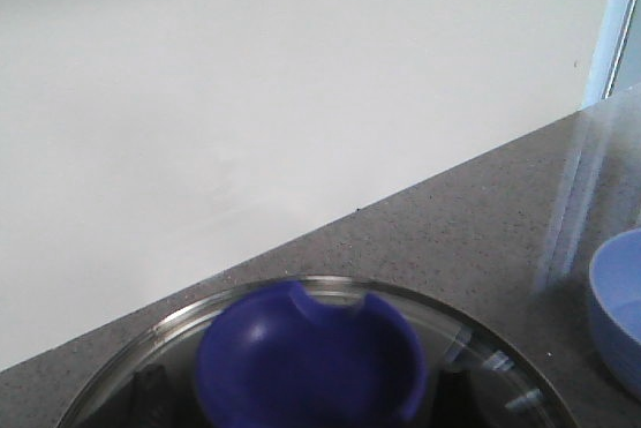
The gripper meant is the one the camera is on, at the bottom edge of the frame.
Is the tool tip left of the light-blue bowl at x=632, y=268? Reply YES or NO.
YES

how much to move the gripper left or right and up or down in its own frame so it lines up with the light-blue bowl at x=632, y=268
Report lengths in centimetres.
23.6 cm right / 8.6 cm down

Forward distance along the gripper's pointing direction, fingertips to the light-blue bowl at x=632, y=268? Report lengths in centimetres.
about 27.6 cm

